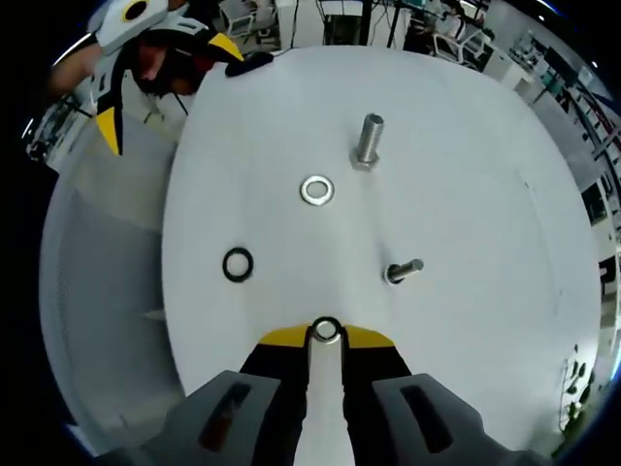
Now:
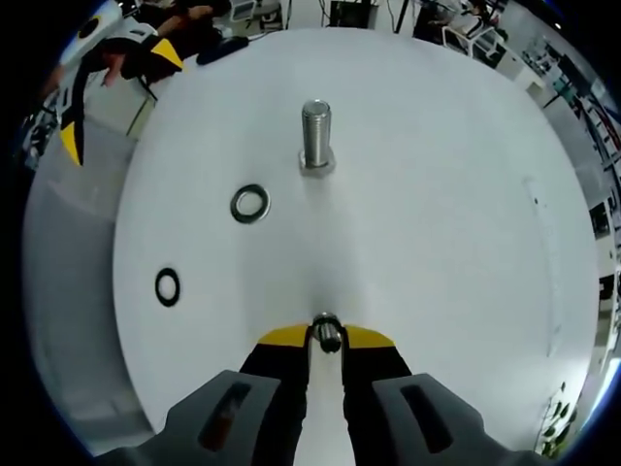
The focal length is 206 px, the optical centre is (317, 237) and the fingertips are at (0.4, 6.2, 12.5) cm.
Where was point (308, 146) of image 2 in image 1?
[362, 145]
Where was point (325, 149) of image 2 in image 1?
[374, 148]
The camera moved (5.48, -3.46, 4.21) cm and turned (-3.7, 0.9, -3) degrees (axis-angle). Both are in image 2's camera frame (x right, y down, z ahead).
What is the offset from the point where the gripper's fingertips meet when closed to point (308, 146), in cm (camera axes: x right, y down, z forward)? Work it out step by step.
Same point in image 1: (362, 145)
Lens distortion: too large to triangulate
Estimated depth ≈ 14.5 cm
Right of the camera ≈ -0.7 cm
Down from the camera ≈ -6.9 cm
From the fingertips = (right, down, depth) - fingertips = (-0.7, -6.9, 14.5) - (0.4, 6.2, 12.5) = (-1.1, -13.1, 2.0) cm
Would closing now pinch that exact spot? no
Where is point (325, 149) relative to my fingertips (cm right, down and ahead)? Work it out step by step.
Same point in image 1: (374, 148)
Lens distortion: too large to triangulate
Estimated depth ≈ 14.7 cm
Right of the camera ≈ 0.6 cm
Down from the camera ≈ -6.7 cm
From the fingertips = (right, down, depth) - fingertips = (0.6, -6.7, 14.7) - (0.4, 6.2, 12.5) = (0.2, -12.9, 2.2) cm
Would closing now pinch that exact spot? no
